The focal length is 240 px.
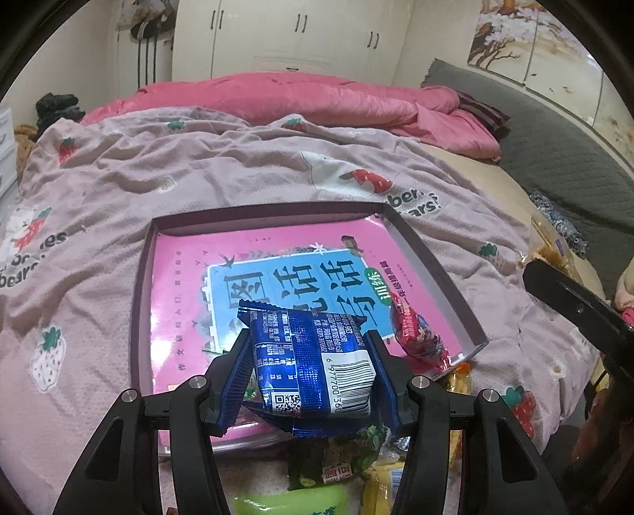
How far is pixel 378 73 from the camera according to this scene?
2.007 metres

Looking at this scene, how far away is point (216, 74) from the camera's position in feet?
5.323

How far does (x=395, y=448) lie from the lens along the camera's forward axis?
13.6 cm

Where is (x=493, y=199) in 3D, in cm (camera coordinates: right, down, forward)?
(43.1, -17.2, 44.6)

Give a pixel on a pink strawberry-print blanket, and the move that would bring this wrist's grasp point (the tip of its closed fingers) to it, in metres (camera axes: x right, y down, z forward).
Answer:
(198, 174), offset (-0.170, -0.180, 0.188)

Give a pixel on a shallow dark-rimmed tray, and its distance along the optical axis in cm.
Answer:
[432,262], 26.2 cm

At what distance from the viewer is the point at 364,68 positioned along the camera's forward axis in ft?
6.366

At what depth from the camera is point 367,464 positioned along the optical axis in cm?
12.7

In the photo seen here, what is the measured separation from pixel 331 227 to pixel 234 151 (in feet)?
0.713

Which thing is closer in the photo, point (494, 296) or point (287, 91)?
point (494, 296)

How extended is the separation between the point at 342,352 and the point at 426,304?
18.8 centimetres

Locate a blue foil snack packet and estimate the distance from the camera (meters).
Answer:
(313, 357), 0.094 meters

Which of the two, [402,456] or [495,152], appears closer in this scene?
[402,456]

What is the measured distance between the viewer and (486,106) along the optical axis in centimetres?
97.7

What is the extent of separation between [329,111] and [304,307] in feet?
2.017

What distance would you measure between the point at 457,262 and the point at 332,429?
301mm

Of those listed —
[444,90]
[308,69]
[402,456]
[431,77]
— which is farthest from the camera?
[308,69]

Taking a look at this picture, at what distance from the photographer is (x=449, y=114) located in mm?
1084

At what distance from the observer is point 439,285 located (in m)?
0.254

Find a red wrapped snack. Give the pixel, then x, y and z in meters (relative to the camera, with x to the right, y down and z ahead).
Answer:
(416,335), at (0.065, 0.039, 0.138)

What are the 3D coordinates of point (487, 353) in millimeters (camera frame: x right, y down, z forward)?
(194, 90, 209)
